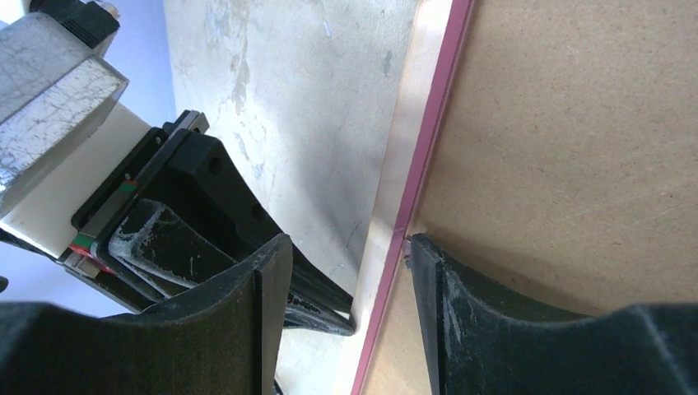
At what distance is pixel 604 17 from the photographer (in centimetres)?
8.7

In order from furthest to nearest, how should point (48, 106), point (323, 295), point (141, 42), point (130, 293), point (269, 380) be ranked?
1. point (141, 42)
2. point (323, 295)
3. point (130, 293)
4. point (269, 380)
5. point (48, 106)

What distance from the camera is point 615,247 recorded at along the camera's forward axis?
0.317 feet

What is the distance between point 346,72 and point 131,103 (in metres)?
0.510

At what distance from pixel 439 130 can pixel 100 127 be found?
123 mm

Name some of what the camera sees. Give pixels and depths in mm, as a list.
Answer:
- backing board (576,123): 97 mm
- rail (411,164): 138 mm

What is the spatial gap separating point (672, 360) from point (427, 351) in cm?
9.5

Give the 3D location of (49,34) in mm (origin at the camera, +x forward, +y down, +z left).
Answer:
(84, -40, 73)

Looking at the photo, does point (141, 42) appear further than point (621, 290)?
Yes

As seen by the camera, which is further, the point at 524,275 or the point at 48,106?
the point at 524,275

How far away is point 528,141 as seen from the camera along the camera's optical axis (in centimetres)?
10.9

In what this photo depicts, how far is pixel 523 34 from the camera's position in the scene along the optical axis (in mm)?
103

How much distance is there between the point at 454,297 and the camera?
8.6cm

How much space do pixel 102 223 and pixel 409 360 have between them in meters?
0.150

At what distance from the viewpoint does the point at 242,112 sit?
320mm

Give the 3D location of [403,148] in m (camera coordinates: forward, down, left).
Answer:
(0.138, -0.021, -0.018)

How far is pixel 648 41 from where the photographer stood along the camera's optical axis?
0.081m

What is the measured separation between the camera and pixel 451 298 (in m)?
0.089
